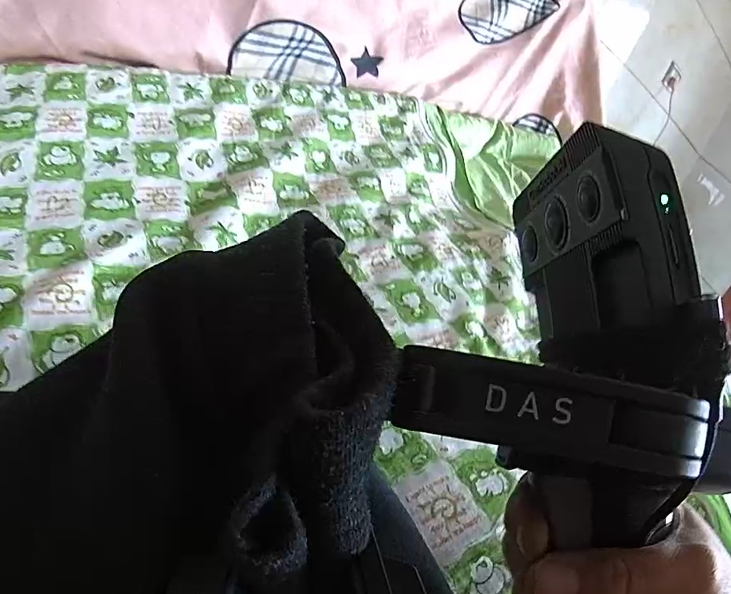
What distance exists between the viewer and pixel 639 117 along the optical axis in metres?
1.233

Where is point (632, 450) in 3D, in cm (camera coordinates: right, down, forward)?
(6.7, 3.4, 10.2)

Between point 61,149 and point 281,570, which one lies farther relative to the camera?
point 61,149

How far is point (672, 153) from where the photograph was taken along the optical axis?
1.355 metres

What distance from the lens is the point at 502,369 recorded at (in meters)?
0.112

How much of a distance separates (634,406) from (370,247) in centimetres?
30.9

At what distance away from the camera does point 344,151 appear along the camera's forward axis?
1.610 feet

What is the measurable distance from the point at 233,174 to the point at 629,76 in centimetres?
125.7

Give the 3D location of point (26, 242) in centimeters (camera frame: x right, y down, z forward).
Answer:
(-20.3, -4.4, 24.4)

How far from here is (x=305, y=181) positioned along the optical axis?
0.429 m

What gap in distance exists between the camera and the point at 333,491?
0.090 meters

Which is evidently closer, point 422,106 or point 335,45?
point 335,45

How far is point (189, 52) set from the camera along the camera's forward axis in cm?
43.1

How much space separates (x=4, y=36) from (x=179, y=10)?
16.9 centimetres

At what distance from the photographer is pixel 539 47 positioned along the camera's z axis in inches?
26.92

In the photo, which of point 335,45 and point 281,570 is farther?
point 335,45

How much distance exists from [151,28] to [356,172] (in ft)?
0.828

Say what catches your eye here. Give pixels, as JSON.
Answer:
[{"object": "black pants", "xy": [48, 496]}]
